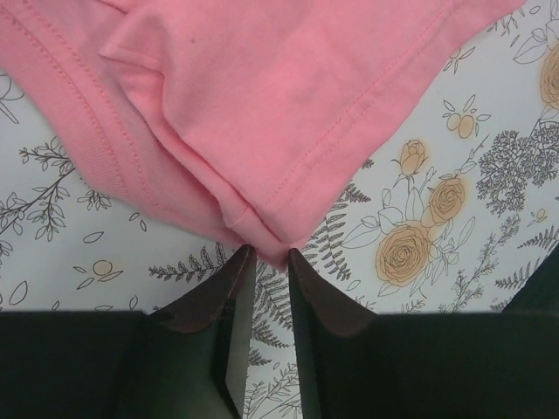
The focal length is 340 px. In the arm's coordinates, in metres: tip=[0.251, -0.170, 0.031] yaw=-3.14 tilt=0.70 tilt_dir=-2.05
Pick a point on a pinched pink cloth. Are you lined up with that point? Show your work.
Pinched pink cloth: pixel (228, 117)
Going straight down, the gripper lands at: (268, 252)
Gap right in the image: about -0.017 m
Gap up in the image: about 0.057 m
Image right, in the arm's axes = (cos(yaw), sin(yaw)) = (cos(-3.14), sin(-3.14)) = (-1.000, -0.002)
Image up, in the arm's axes = (-sin(yaw), cos(yaw)) = (0.002, -1.000)
Move = gap right * image right + gap up * image up = -0.017 * (-1.000, -0.002) + 0.057 * (0.002, -1.000) = (0.017, -0.057) m
New position = tip + move = (0.251, -0.170) + (0.017, -0.057) = (0.268, -0.227) m
Length of the move = sqrt(0.017^2 + (-0.057)^2) = 0.059 m
Lined up (within 0.02 m)? 0.059 >= 0.02, so no
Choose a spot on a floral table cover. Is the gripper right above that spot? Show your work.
Floral table cover: pixel (443, 224)
Going straight down, the gripper lands at: (268, 252)
Gap right in the image: about 0.117 m
Gap up in the image: about -0.004 m
Image right, in the arm's axes = (cos(yaw), sin(yaw)) = (cos(-3.14), sin(-3.14)) = (-1.000, -0.002)
Image up, in the arm's axes = (-sin(yaw), cos(yaw)) = (0.002, -1.000)
Move = gap right * image right + gap up * image up = 0.117 * (-1.000, -0.002) + (-0.004) * (0.002, -1.000) = (-0.117, 0.004) m
New position = tip + move = (0.251, -0.170) + (-0.117, 0.004) = (0.134, -0.166) m
Length of the move = sqrt((-0.117)^2 + 0.004^2) = 0.117 m
Lined up (within 0.02 m)? 0.117 >= 0.02, so no
